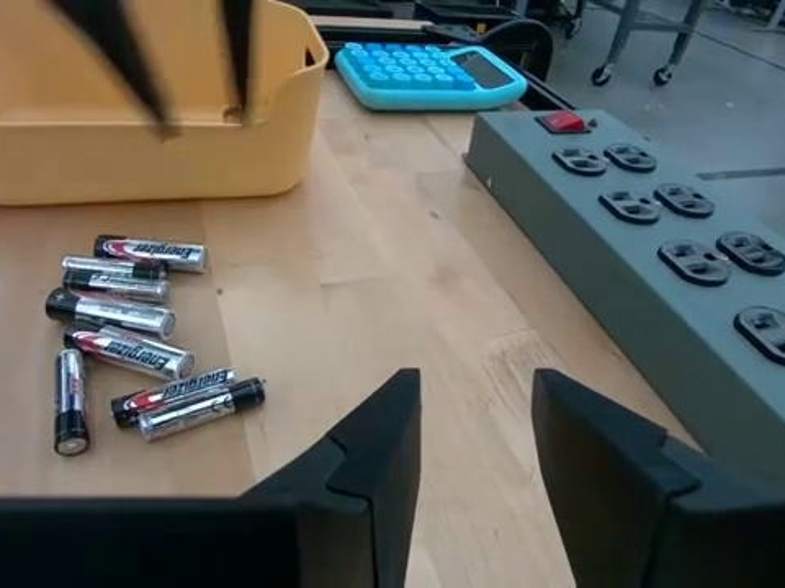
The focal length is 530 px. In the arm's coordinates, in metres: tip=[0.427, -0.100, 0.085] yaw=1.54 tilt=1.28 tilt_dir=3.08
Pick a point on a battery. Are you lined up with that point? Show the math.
Battery: at (110, 343)
Going straight down, the gripper lands at: (430, 583)
Offset right in the image ≈ -0.127 m
Offset up in the image ≈ 0.076 m
Image right, in the arm's axes = (cos(yaw), sin(yaw)) = (cos(1.54), sin(1.54)) = (0.031, 1.000)
Image up, in the arm's axes = (-sin(yaw), cos(yaw)) = (-1.000, 0.031)
Move = offset right * image right + offset up * image up = -0.127 * (0.031, 1.000) + 0.076 * (-1.000, 0.031) = (-0.080, -0.125) m
Target = tip + move = (0.427, -0.100) + (-0.080, -0.125) = (0.347, -0.225) m
Length of the move = sqrt((-0.080)^2 + (-0.125)^2) = 0.148 m
Lined up (within 0.02 m)? 0.148 >= 0.02, so no
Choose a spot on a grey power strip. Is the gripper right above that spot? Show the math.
Grey power strip: at (764, 409)
Going straight down, the gripper lands at: (430, 583)
Offset right in the image ≈ 0.115 m
Offset up in the image ≈ 0.051 m
Image right, in the arm's axes = (cos(yaw), sin(yaw)) = (cos(1.54), sin(1.54)) = (0.031, 1.000)
Image up, in the arm's axes = (-sin(yaw), cos(yaw)) = (-1.000, 0.031)
Move = offset right * image right + offset up * image up = 0.115 * (0.031, 1.000) + 0.051 * (-1.000, 0.031) = (-0.047, 0.117) m
Target = tip + move = (0.427, -0.100) + (-0.047, 0.117) = (0.380, 0.017) m
Length of the move = sqrt((-0.047)^2 + 0.117^2) = 0.126 m
Lined up (within 0.02 m)? 0.126 >= 0.02, so no
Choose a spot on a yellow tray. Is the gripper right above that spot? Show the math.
Yellow tray: at (8, 82)
Going straight down, the gripper lands at: (430, 583)
Offset right in the image ≈ -0.269 m
Offset up in the image ≈ 0.263 m
Image right, in the arm's axes = (cos(yaw), sin(yaw)) = (cos(1.54), sin(1.54)) = (0.031, 1.000)
Image up, in the arm's axes = (-sin(yaw), cos(yaw)) = (-1.000, 0.031)
Move = offset right * image right + offset up * image up = -0.269 * (0.031, 1.000) + 0.263 * (-1.000, 0.031) = (-0.271, -0.261) m
Target = tip + move = (0.427, -0.100) + (-0.271, -0.261) = (0.156, -0.361) m
Length of the move = sqrt((-0.271)^2 + (-0.261)^2) = 0.376 m
Lined up (within 0.02 m)? 0.376 >= 0.02, so no
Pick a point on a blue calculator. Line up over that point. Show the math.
Blue calculator: at (401, 75)
Going straight down, the gripper lands at: (430, 583)
Offset right in the image ≈ -0.030 m
Offset up in the image ≈ 0.372 m
Image right, in the arm's axes = (cos(yaw), sin(yaw)) = (cos(1.54), sin(1.54)) = (0.031, 1.000)
Image up, in the arm's axes = (-sin(yaw), cos(yaw)) = (-1.000, 0.031)
Move = offset right * image right + offset up * image up = -0.030 * (0.031, 1.000) + 0.372 * (-1.000, 0.031) = (-0.373, -0.018) m
Target = tip + move = (0.427, -0.100) + (-0.373, -0.018) = (0.054, -0.118) m
Length of the move = sqrt((-0.373)^2 + (-0.018)^2) = 0.373 m
Already lined up (within 0.02 m)? 0.373 >= 0.02, so no
